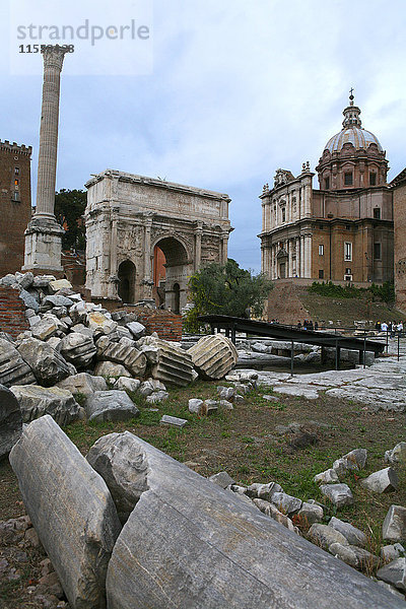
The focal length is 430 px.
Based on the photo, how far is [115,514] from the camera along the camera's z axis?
214 centimetres

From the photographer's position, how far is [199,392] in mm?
6777

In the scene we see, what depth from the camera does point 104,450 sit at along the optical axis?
8.09ft

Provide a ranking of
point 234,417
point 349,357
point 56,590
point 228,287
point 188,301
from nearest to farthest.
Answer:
point 56,590 → point 234,417 → point 349,357 → point 228,287 → point 188,301

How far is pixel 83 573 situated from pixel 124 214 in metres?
26.0

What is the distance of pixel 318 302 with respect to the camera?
3722 cm

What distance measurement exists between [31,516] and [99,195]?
26134mm

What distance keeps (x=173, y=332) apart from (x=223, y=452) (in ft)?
23.3

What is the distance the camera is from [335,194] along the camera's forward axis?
1897 inches

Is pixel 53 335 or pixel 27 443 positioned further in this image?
pixel 53 335

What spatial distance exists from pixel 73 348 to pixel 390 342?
56.7 feet

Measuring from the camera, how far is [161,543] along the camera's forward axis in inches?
69.6

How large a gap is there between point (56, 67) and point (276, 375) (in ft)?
49.2

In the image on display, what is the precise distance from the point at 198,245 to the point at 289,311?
500 inches

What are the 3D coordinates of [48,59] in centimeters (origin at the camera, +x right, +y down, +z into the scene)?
(-595, -942, 1659)

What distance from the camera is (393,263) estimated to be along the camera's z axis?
4612 cm

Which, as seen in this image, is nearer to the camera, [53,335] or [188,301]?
[53,335]

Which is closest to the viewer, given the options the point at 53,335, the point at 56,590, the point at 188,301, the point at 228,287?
the point at 56,590

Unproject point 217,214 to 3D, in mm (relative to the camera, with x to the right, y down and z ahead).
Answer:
(1020, -6223, 29922)

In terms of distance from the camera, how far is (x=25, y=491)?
104 inches

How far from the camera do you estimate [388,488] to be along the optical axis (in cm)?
302

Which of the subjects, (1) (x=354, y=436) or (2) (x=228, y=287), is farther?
(2) (x=228, y=287)

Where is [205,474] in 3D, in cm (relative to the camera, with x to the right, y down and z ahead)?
(2, 130, 329)
